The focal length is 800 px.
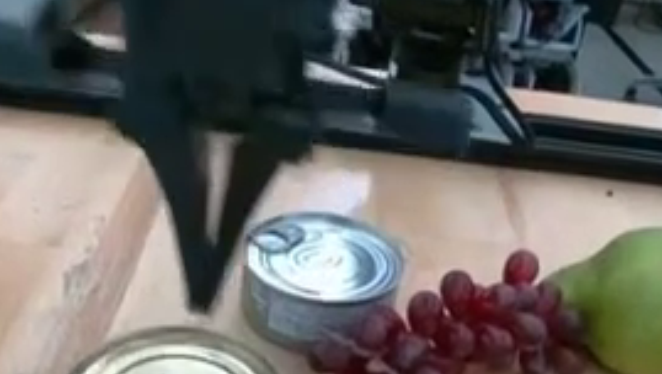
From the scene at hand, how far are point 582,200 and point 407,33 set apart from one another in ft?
0.588

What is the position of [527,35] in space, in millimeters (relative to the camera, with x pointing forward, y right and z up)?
(2243, 545, 412)

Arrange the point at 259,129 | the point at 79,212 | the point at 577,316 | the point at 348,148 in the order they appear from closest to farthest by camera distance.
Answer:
the point at 259,129, the point at 577,316, the point at 79,212, the point at 348,148

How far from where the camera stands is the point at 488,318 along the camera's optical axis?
372 millimetres

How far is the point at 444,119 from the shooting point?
0.287 meters

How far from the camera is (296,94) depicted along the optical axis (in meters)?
0.286

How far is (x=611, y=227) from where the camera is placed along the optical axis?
55.9cm

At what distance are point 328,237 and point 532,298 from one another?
11.2 cm

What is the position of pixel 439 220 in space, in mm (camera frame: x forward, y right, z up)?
(539, 73, -23)

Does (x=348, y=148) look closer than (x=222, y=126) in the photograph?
No

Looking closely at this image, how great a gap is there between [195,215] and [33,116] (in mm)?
355

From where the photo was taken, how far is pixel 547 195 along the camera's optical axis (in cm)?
59.0

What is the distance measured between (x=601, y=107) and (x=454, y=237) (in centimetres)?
30.4

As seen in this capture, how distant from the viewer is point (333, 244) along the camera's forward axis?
0.422m

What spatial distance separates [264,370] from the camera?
1.005 ft

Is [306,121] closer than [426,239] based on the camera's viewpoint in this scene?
Yes

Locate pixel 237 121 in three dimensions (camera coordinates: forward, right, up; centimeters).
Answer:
(29.0, -3.3, 2.3)

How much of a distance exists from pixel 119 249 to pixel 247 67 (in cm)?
24.6

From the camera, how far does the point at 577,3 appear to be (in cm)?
217.4

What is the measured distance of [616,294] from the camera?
0.392 m

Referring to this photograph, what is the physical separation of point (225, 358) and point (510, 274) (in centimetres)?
16.2

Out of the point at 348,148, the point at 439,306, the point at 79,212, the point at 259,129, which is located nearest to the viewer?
the point at 259,129

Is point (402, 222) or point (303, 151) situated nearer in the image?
point (303, 151)
